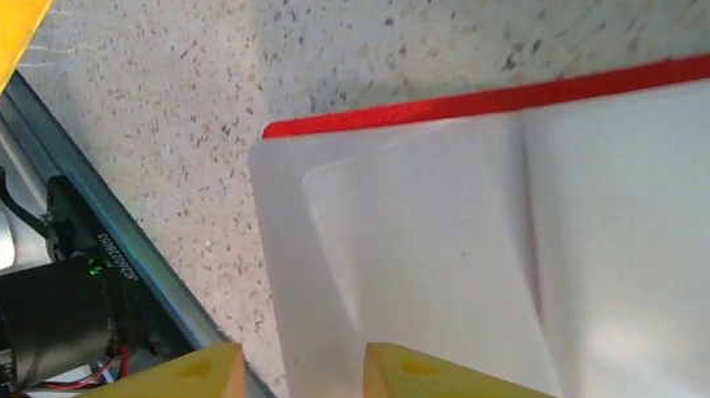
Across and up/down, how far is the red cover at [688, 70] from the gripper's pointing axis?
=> Right by 72 millimeters; up by 49 millimeters.
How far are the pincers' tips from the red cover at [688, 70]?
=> ~90 millimeters.
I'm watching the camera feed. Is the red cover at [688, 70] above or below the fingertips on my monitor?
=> Above.
